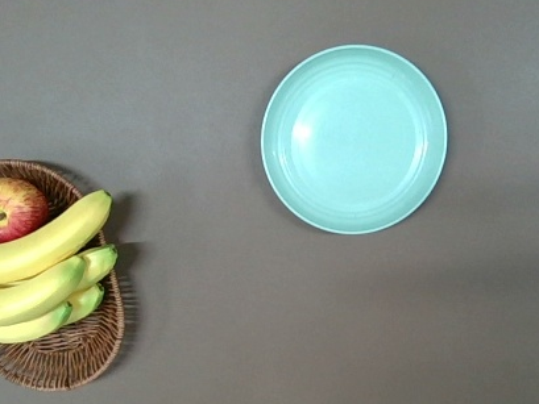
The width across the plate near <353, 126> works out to 19.8 cm.
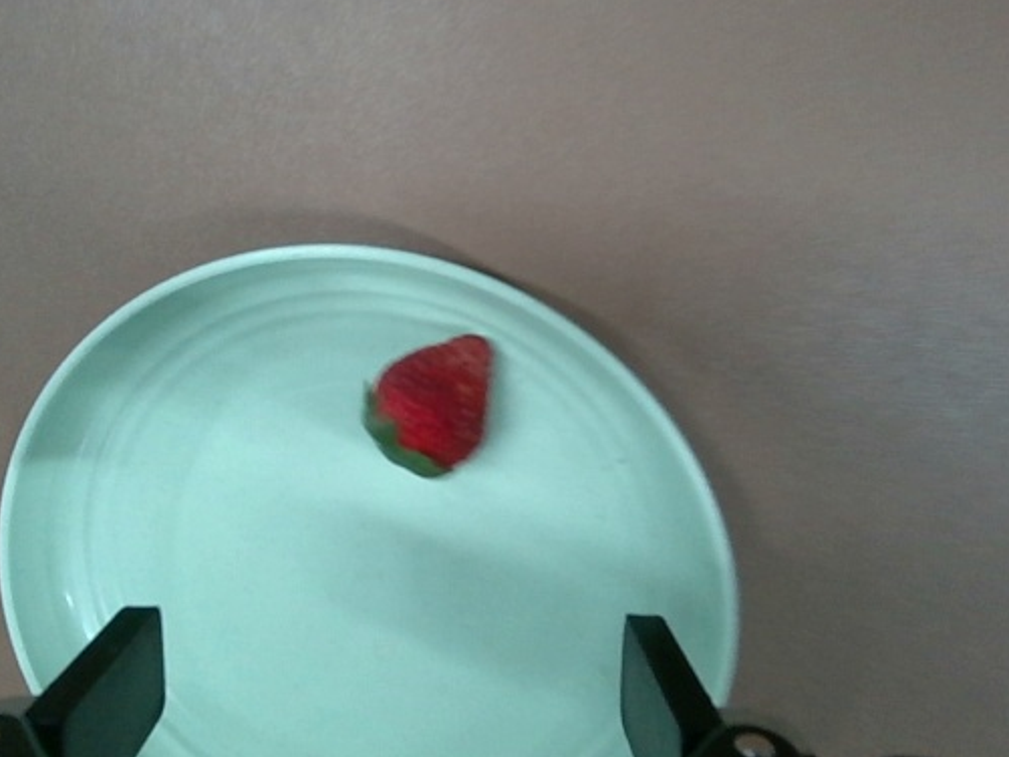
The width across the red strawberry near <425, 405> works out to 3.0 cm.
